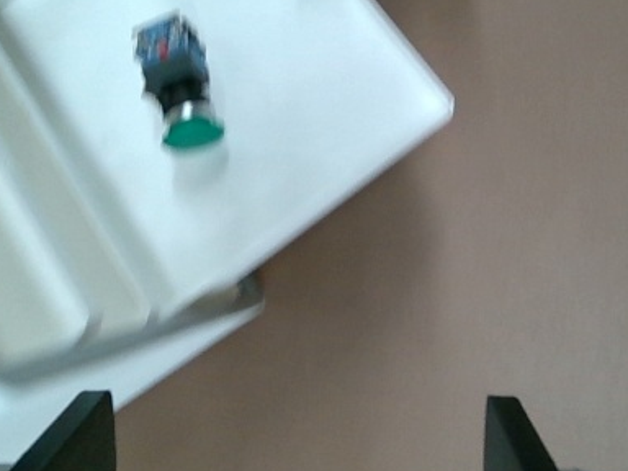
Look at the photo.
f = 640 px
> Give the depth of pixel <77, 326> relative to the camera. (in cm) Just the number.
28.8
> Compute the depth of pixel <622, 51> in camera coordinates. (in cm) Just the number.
41.4
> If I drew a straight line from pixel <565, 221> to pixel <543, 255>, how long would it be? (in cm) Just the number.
2.8
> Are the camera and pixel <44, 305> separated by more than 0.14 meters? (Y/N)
Y
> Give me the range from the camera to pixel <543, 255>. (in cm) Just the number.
42.6
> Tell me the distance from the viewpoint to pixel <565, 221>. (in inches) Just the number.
16.6
